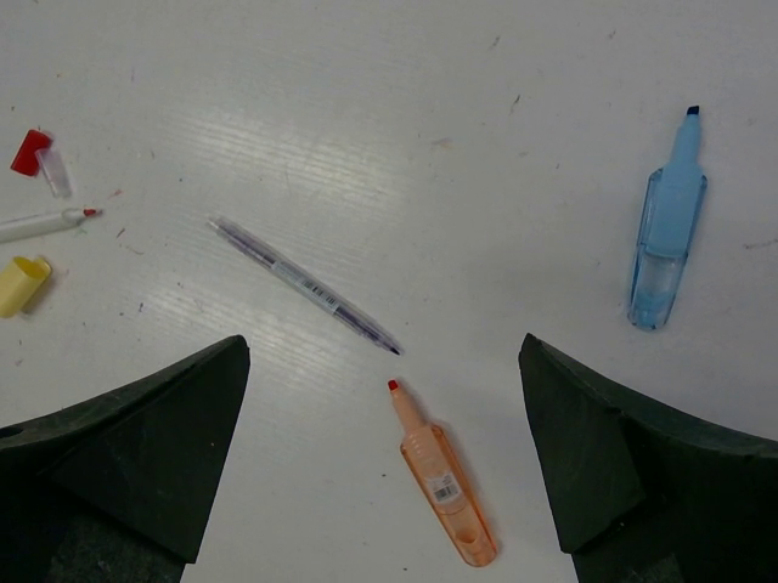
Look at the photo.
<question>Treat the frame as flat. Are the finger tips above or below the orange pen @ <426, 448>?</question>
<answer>Above.</answer>
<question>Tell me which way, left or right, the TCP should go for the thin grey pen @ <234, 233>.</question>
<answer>Left.</answer>
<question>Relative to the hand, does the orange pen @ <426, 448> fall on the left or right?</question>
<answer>Right.</answer>
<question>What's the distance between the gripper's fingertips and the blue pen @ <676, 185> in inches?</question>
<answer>Around 7.5 inches.</answer>
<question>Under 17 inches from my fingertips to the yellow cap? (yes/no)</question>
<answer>Yes.</answer>
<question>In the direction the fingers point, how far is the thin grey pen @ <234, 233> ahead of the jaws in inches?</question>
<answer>Around 5.5 inches.</answer>
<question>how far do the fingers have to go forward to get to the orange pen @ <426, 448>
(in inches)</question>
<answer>Around 1.0 inches.</answer>
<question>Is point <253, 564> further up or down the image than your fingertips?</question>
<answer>Down.</answer>
